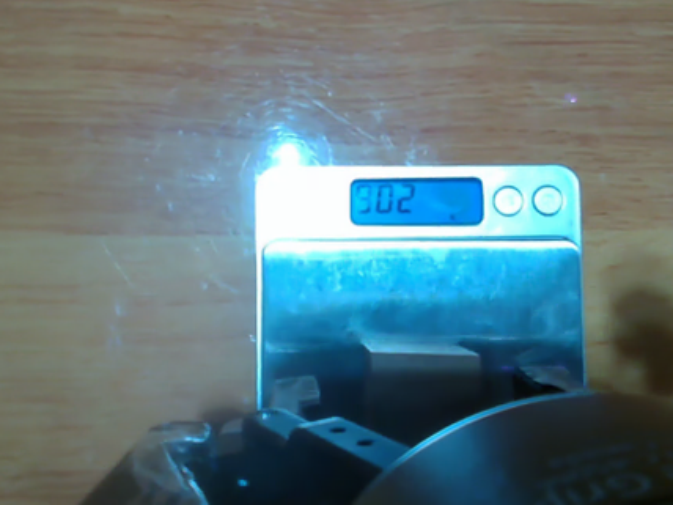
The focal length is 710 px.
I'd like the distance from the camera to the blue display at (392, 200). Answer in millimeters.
It's about 234 millimeters away.
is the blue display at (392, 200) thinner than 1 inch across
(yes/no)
Yes
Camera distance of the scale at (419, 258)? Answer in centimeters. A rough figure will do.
Close to 23 centimeters.
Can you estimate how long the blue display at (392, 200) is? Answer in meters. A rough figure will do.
around 0.04 meters
